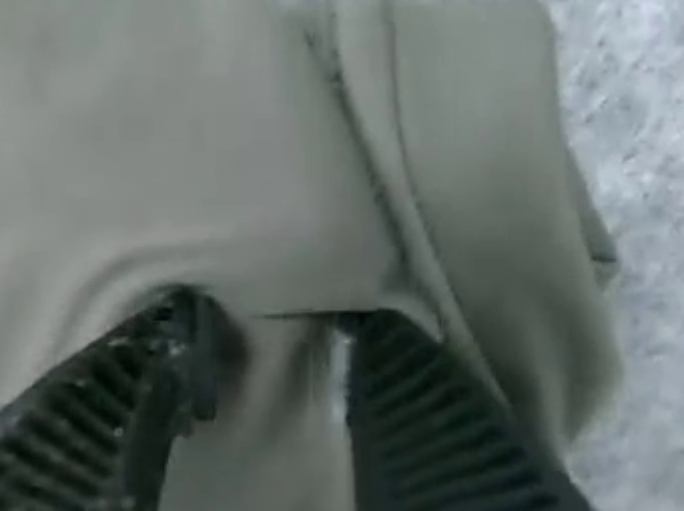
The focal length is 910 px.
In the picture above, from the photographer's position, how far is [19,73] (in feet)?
0.376

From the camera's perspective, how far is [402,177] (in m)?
0.125

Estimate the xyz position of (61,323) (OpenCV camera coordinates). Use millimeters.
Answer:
(-40, 10, 127)

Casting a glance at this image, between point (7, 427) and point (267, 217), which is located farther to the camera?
point (267, 217)

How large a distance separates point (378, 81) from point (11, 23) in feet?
0.159

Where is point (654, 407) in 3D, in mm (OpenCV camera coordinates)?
(51, 25, 156)

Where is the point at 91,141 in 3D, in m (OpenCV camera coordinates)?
(-0.034, -0.015, 0.119)

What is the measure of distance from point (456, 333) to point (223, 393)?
35 millimetres

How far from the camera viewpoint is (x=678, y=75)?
13.5cm

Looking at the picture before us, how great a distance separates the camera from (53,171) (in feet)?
0.393

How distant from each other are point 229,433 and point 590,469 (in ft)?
0.208

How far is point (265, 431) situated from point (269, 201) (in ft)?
0.116

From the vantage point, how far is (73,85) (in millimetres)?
116

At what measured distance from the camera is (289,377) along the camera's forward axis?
5.26 inches

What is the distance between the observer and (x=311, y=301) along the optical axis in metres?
0.129

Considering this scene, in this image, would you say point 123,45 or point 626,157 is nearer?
point 123,45

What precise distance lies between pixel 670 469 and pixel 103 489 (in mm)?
104

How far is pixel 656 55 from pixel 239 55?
6.0 centimetres

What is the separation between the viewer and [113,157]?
0.395 feet

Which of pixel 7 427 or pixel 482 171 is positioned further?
pixel 482 171

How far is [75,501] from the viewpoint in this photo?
94mm
